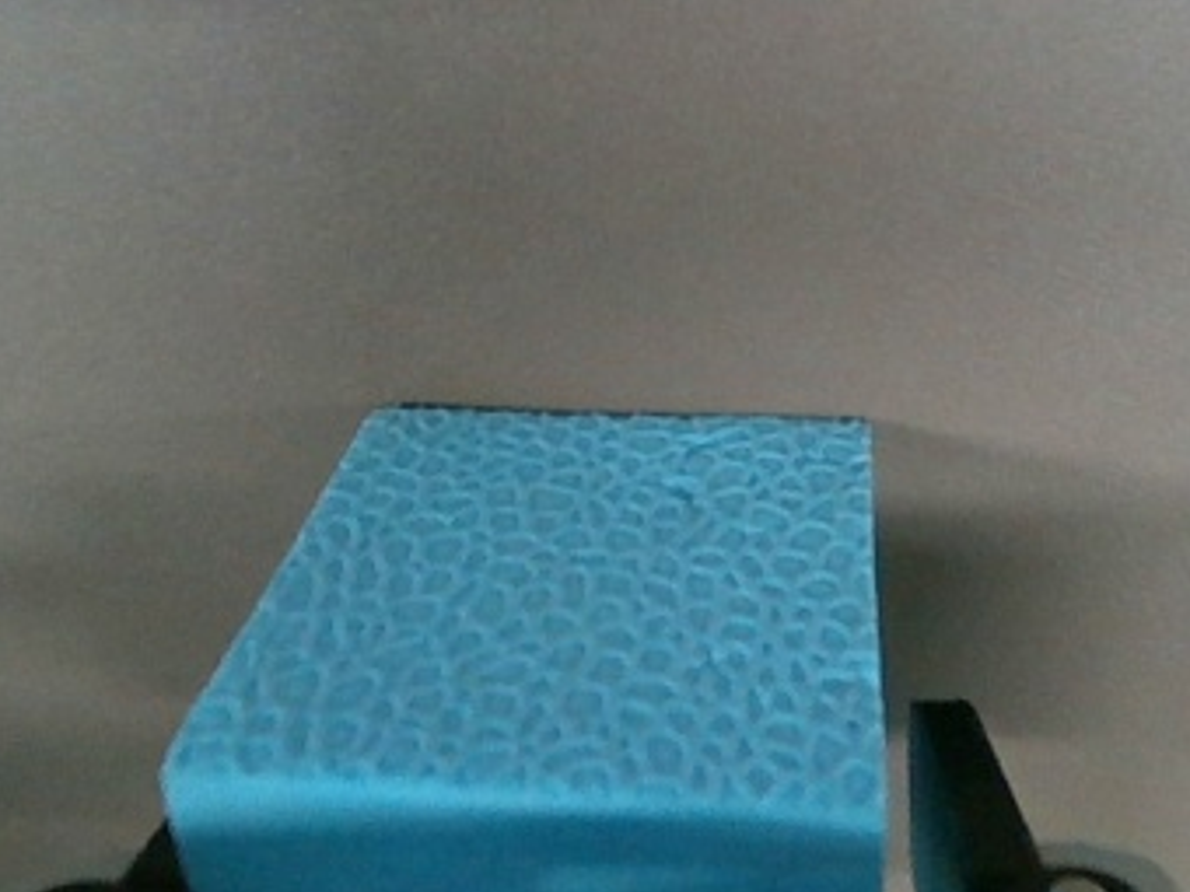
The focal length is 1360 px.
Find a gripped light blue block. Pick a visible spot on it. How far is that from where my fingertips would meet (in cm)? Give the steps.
Where the fingertips would meet: at (611, 746), depth ≈ 16.4 cm
Gripped light blue block: at (526, 774), depth ≈ 10.7 cm
Ahead = object depth - fingertip depth = 10.7 - 16.4 = -5.7 cm
Right of the fingertips ≈ -0.3 cm
Down from the fingertips ≈ -1.8 cm
Distance = √(ahead² + right² + down²) = √((-5.7)² + (-0.3)² + (-1.8)²) = 6.0 cm
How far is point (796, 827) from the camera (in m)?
0.104
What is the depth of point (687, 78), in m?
0.140
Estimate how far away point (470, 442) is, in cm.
15.1
